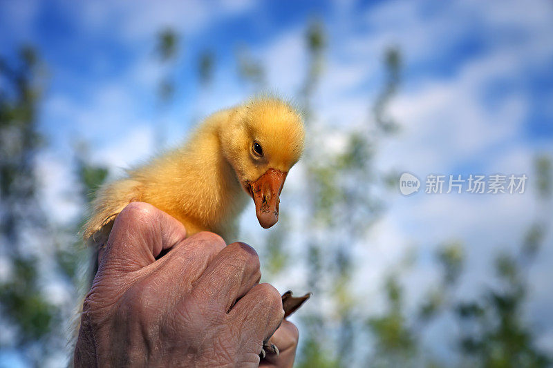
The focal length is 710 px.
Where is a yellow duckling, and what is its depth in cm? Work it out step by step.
Position in the image: (212, 172)
Edges: (83, 230), (303, 130)
Span in pixels = sqrt((303 - 83)**2 + (230 - 130)**2) = 242 px
Real span ~ 10.3 cm
Depth = focal length * real span / span in pixels = 710 * 10.3 / 242 = 30.2 cm
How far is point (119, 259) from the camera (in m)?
0.268
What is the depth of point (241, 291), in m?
0.271
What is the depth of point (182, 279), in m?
0.263
